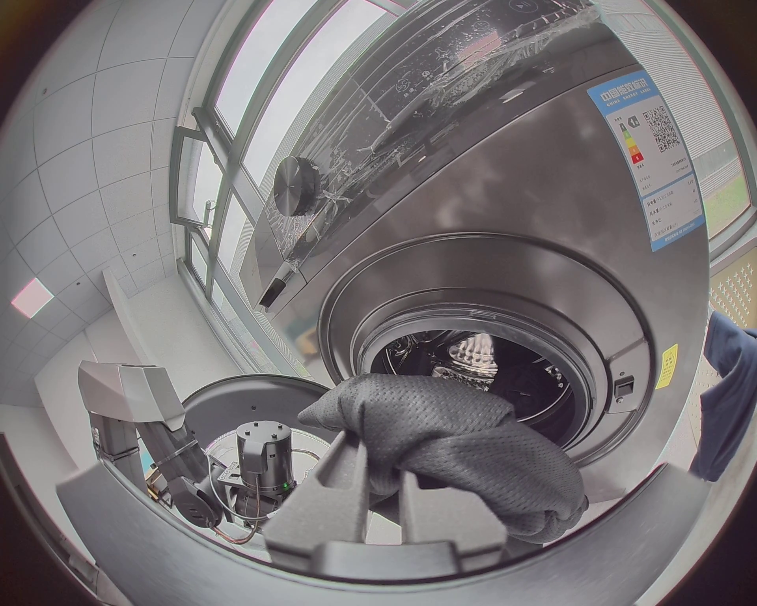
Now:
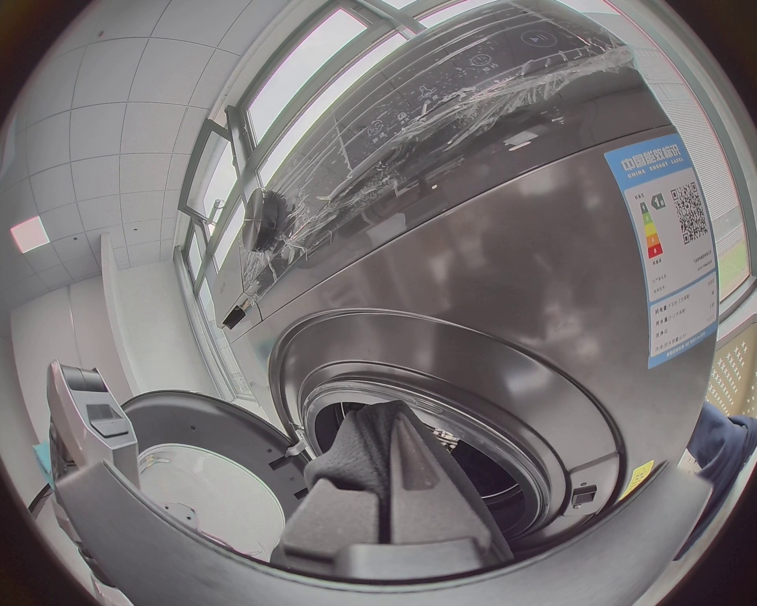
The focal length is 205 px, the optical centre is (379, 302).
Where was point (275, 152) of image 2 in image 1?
[254, 138]
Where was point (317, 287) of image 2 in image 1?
[366, 231]
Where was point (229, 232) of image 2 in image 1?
[227, 230]
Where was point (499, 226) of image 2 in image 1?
[519, 151]
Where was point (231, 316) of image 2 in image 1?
[269, 292]
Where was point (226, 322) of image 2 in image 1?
[263, 301]
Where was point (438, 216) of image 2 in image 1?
[470, 149]
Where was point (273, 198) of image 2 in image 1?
[305, 162]
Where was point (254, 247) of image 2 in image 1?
[294, 212]
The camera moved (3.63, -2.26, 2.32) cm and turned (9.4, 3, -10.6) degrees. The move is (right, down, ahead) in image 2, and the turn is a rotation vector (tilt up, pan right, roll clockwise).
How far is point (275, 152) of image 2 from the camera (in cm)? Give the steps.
Same point in image 1: (254, 138)
Lens distortion: too large to triangulate
Estimated depth: about 120.5 cm
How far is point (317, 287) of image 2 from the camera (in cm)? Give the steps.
Same point in image 1: (366, 231)
Lens distortion: small
Without the rotation = (366, 231) rotated by (-9.4, -3, 10.6) degrees = (366, 265)
Shift in x = 366 - 317 = 49 px
Pixels from centre = 366 - 379 = -13 px
Depth = (focal length * move right - pixels from centre * move ahead) / shift = (205 * 3.63 - (-13) * 2.32) / 49 = (744.15 - (-30.16)) / 49 = 774.31 / 49 = 15.8 cm
